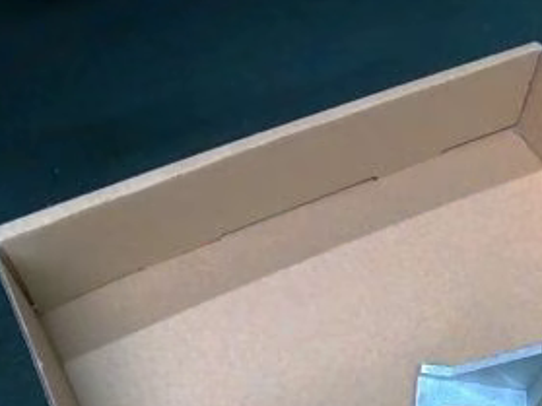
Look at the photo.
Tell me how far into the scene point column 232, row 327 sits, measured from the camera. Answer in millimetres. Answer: 256 millimetres
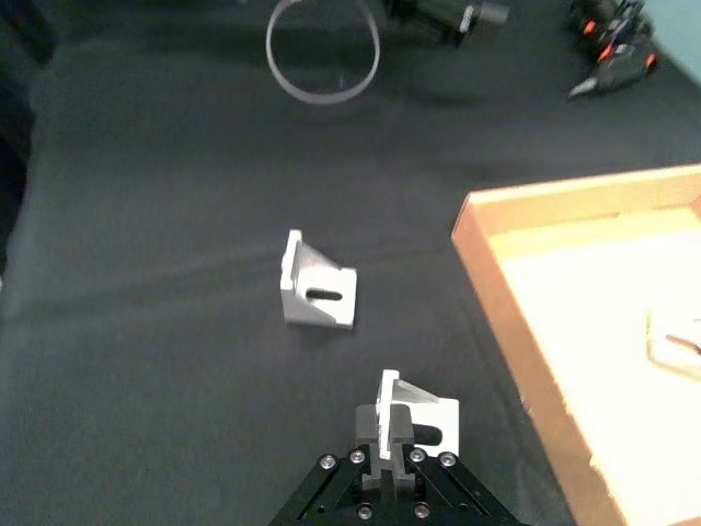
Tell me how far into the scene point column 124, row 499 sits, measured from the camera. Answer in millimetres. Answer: 195 millimetres
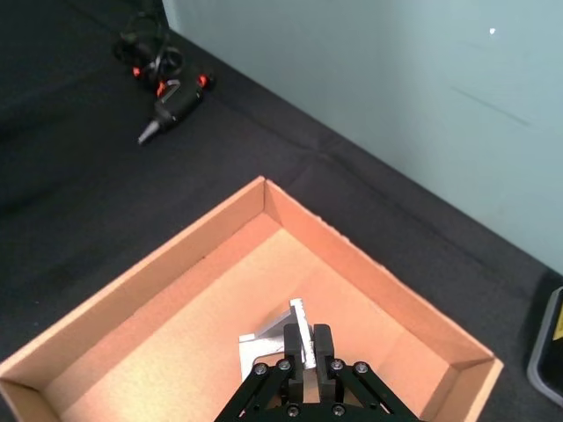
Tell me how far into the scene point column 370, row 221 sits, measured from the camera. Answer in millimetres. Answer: 306 millimetres
